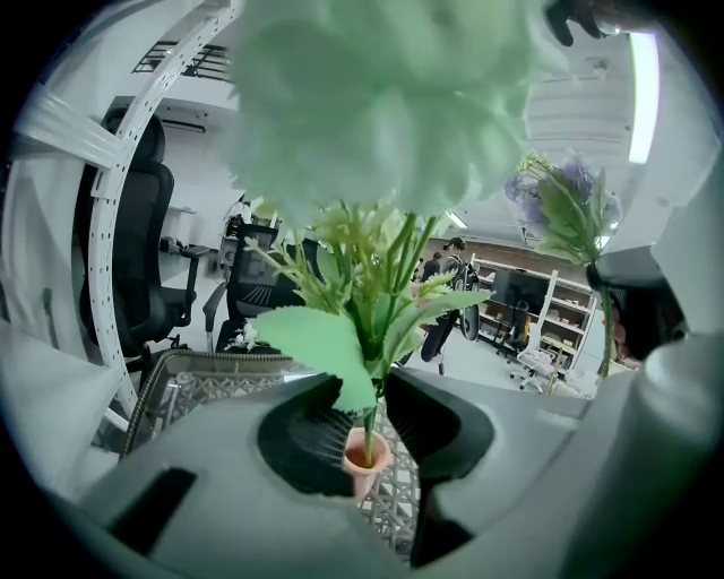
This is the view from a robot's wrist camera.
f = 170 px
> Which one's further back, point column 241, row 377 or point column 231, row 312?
Point column 231, row 312
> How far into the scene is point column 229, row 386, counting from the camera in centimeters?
25.0 cm
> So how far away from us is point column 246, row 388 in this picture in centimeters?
26.6 cm
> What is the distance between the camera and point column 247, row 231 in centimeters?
79.0 cm
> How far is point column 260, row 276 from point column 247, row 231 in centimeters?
26.1 cm
